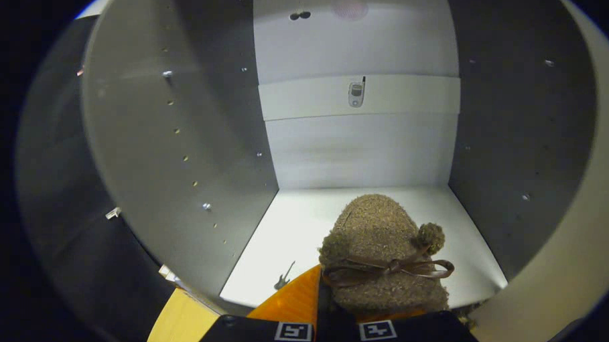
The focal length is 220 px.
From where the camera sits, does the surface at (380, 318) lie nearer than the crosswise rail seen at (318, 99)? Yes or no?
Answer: Yes
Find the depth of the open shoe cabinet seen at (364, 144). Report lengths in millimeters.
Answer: 377 millimeters or so.
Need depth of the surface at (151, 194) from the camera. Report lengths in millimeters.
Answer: Close to 159 millimeters.
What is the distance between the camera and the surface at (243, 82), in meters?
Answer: Looks like 0.314 meters.
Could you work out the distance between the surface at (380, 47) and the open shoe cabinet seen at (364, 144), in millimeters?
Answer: Roughly 198 millimeters.
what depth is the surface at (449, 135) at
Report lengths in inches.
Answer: The depth is 12.8 inches.
